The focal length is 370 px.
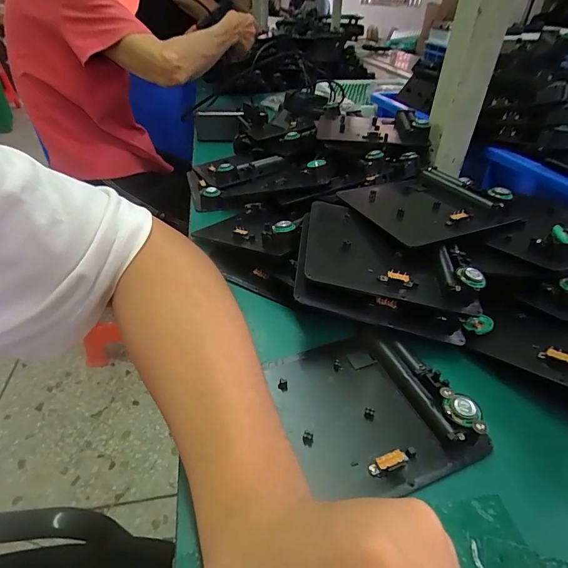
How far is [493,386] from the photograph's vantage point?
25.9 cm

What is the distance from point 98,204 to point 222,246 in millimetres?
130

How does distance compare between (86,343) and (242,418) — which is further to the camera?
(86,343)

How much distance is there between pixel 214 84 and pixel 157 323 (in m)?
1.203

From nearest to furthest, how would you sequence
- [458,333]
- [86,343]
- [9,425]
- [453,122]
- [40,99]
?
[458,333]
[453,122]
[40,99]
[9,425]
[86,343]

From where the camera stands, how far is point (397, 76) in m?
1.693

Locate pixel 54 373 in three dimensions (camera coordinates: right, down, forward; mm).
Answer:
(-733, 285, 1181)

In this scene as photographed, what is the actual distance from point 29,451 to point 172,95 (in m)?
1.053

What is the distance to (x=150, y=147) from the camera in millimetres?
1018

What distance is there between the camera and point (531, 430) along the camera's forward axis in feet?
0.785

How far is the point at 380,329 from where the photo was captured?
0.283m

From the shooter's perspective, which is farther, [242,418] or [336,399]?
[336,399]

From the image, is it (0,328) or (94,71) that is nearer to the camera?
(0,328)

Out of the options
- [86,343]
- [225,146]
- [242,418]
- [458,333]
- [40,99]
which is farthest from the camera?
[86,343]

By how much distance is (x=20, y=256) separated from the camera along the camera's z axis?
0.705 ft

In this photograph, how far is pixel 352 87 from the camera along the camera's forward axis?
1.083m

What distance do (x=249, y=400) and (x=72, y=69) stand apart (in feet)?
2.893

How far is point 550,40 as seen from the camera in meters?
0.512

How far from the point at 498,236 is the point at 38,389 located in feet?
4.292

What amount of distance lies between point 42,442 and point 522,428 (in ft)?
3.873

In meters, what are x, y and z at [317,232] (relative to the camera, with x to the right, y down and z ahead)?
(0.029, -0.045, 0.324)

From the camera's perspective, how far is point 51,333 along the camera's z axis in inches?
10.26

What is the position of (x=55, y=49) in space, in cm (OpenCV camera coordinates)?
(-46.1, -47.5, 74.6)
